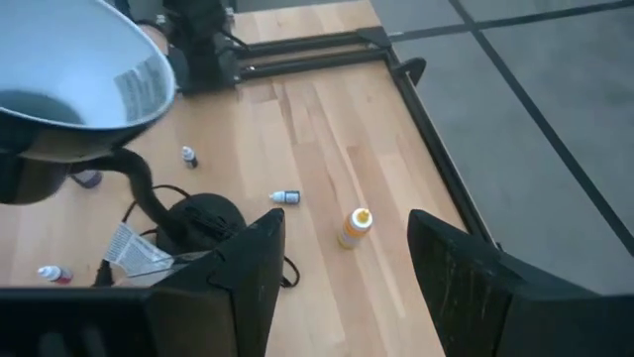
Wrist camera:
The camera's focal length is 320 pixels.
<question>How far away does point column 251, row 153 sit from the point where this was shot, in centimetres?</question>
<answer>55.7</answer>
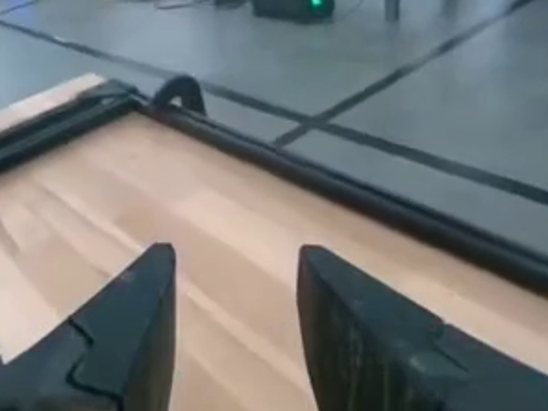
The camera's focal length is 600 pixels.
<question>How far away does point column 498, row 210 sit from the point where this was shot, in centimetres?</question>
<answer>191.5</answer>
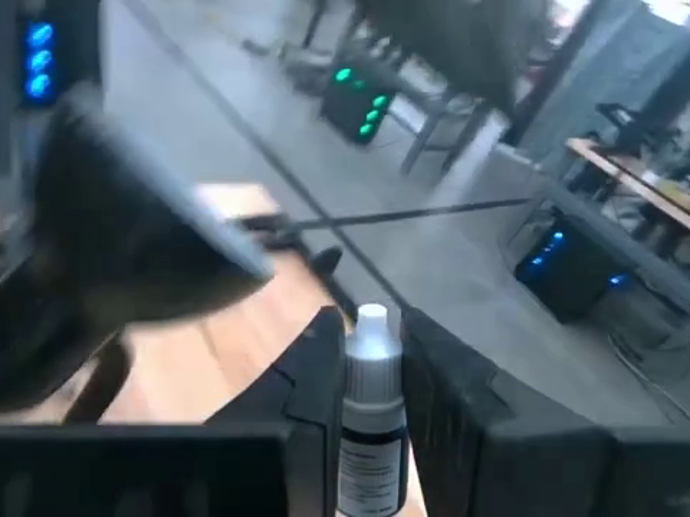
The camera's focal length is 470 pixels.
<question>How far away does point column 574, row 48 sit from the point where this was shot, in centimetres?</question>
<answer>399.4</answer>
